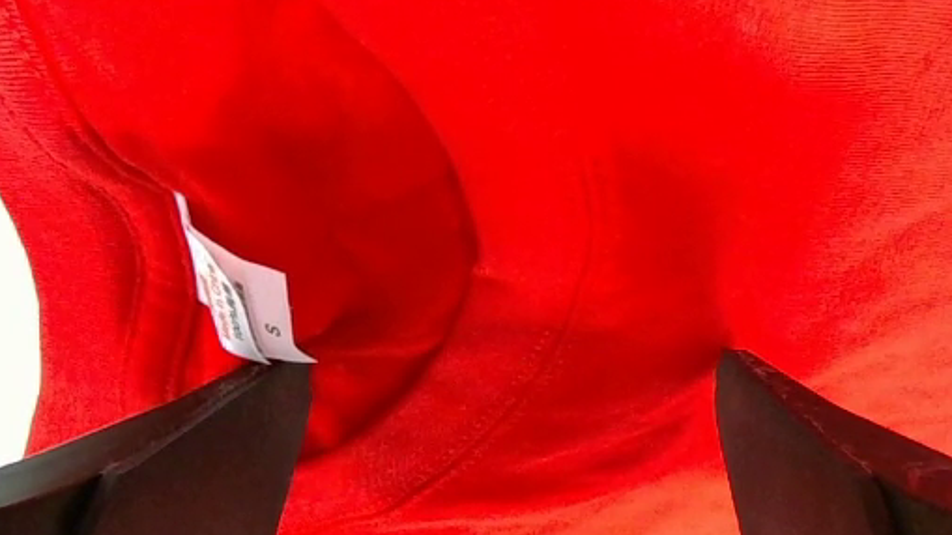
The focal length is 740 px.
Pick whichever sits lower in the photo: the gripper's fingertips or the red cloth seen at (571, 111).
The gripper's fingertips

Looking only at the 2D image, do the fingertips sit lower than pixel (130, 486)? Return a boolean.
False

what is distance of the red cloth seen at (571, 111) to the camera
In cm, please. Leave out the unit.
11.9

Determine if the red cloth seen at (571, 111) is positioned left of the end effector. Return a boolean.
False

